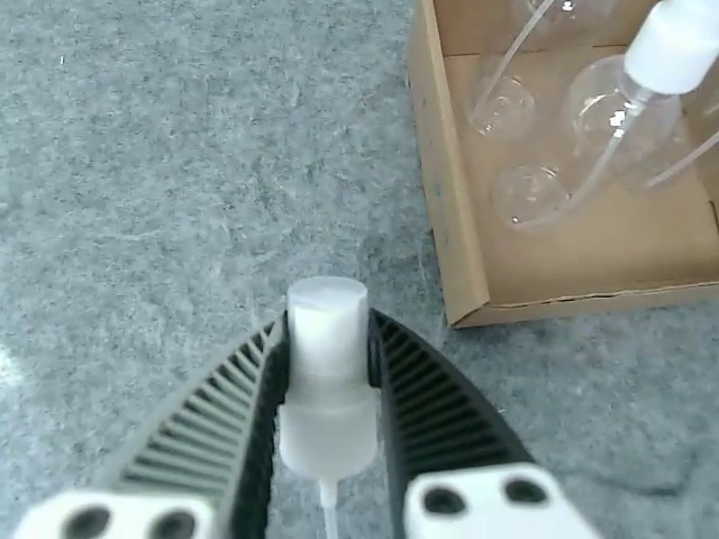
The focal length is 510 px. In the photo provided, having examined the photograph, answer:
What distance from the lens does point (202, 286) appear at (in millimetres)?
237

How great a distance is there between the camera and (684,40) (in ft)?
0.440

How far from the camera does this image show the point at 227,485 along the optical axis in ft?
0.255

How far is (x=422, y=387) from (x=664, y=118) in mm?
123

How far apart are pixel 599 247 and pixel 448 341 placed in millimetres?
91

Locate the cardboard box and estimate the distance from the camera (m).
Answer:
(449, 225), 0.217 m

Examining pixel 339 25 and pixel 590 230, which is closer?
pixel 590 230

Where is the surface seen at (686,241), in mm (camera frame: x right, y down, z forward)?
(163, -15, 253)

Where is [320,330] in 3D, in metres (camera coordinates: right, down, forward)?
(-0.009, 0.014, 0.120)

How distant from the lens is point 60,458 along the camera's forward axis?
0.211 meters

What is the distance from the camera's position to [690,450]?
22.0 centimetres

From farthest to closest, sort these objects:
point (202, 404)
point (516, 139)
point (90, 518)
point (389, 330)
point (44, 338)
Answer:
point (516, 139)
point (44, 338)
point (389, 330)
point (202, 404)
point (90, 518)

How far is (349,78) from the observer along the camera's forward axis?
0.281 metres

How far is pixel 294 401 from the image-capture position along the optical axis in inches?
5.03

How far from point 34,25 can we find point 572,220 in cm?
31.5

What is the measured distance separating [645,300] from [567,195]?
0.066m

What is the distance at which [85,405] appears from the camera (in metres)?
0.218

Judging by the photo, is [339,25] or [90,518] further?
[339,25]
